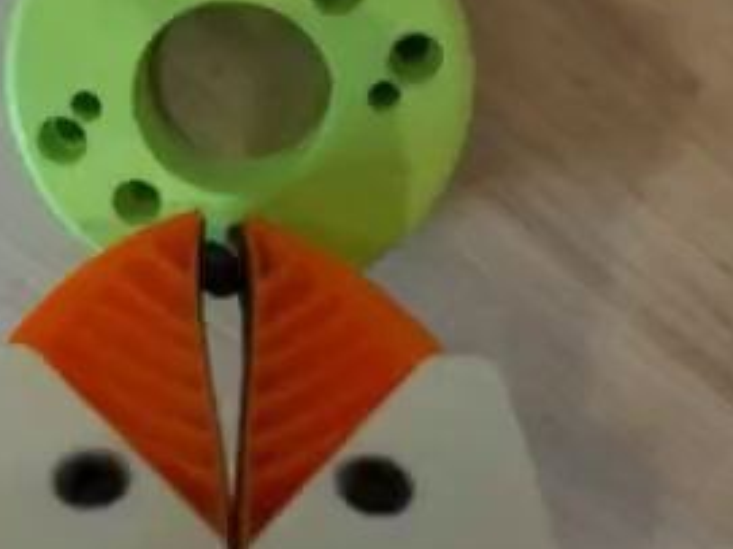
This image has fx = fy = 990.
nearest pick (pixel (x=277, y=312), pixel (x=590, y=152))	pixel (x=277, y=312)
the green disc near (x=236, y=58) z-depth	203 mm
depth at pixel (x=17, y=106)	185 mm
